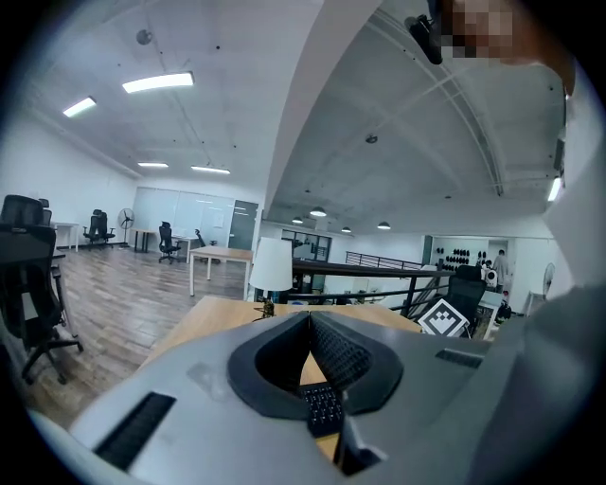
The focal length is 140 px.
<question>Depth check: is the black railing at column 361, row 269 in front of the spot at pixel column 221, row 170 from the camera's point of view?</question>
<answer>Yes</answer>
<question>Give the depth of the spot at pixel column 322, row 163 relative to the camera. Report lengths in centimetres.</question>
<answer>Maybe 364.7 cm.</answer>
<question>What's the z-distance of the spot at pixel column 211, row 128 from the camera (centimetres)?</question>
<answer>I'd estimate 259.3 cm.</answer>
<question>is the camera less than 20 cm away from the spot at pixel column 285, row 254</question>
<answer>No</answer>
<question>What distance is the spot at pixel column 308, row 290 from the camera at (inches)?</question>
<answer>About 342.9 in from the camera.</answer>
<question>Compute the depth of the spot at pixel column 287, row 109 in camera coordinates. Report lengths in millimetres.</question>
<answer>Approximately 867 mm.</answer>
